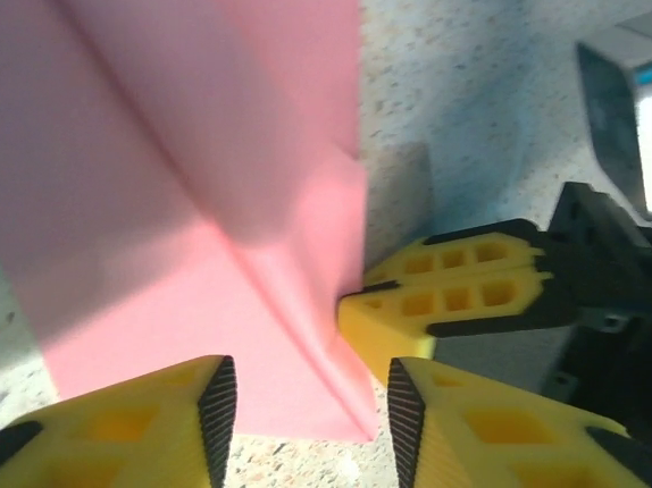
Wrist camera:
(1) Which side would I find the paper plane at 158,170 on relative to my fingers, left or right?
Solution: Left.
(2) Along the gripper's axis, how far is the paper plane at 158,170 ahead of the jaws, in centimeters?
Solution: 2.7 centimeters.
